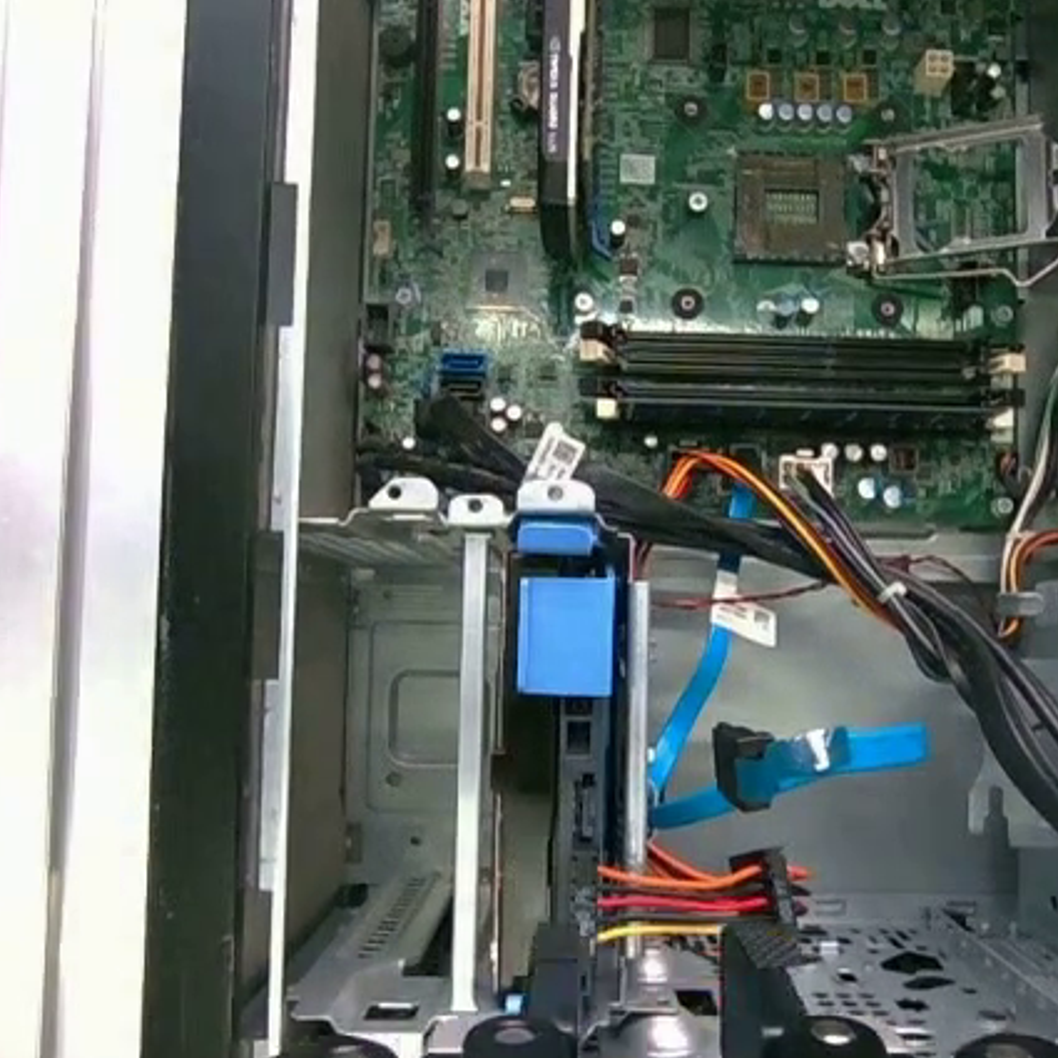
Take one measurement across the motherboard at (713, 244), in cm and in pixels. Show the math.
Real size ~ 23.6 cm
Endpoints: (370, 231), (1012, 257)
Apparent size = sqrt((1012 - 370)**2 + (257 - 231)**2) = 643 px
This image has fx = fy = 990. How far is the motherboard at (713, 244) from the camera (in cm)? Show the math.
Depth = focal length * real size / apparent size = 990 * 23.6 / 643 = 36.3 cm
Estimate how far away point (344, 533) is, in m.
0.25
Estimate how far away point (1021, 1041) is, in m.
0.11
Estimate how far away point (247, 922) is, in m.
0.21
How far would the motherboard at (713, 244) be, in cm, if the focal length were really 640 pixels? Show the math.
Depth = focal length * real size / apparent size = 640 * 23.6 / 643 = 23.5 cm
